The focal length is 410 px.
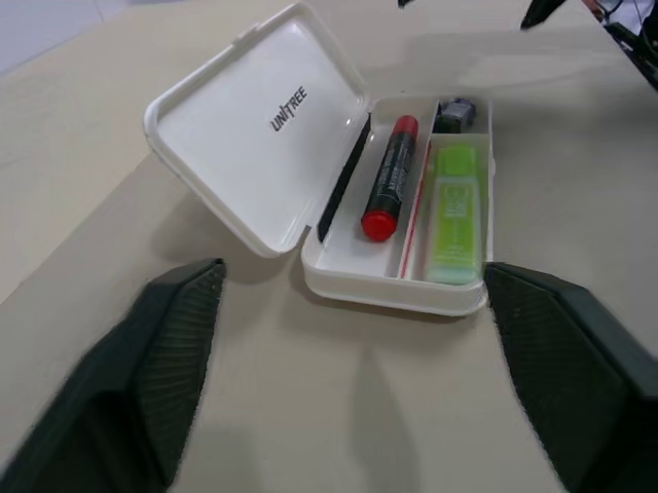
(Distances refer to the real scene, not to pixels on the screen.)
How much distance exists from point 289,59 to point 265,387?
199 millimetres

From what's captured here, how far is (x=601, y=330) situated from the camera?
6.4cm

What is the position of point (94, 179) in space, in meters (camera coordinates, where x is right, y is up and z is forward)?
(-0.189, 0.055, 0.323)

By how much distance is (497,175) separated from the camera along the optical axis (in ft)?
0.835

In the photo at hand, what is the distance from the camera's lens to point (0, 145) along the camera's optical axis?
39.6 cm

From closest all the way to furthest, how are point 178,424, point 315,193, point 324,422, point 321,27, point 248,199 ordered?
point 178,424 < point 324,422 < point 248,199 < point 315,193 < point 321,27

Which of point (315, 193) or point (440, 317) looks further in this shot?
point (315, 193)

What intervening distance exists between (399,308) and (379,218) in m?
0.049

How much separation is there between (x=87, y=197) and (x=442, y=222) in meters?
0.261

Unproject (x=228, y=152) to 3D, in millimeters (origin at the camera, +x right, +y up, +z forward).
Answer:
(-48, 46, 193)

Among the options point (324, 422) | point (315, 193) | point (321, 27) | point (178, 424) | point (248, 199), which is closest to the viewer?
point (178, 424)

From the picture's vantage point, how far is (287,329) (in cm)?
19.2

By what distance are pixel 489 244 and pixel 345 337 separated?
8.1 centimetres

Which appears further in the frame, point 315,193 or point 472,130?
point 472,130

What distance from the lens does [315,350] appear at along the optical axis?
0.181m

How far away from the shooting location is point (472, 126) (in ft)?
0.958

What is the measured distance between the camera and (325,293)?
19.3 centimetres

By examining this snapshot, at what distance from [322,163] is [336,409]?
0.147 metres

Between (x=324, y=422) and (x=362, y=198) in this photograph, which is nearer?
(x=324, y=422)

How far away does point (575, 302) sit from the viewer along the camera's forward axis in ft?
0.230

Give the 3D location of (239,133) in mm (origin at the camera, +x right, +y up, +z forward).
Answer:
(-45, 58, 203)

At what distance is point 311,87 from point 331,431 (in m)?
0.209

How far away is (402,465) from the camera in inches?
5.55
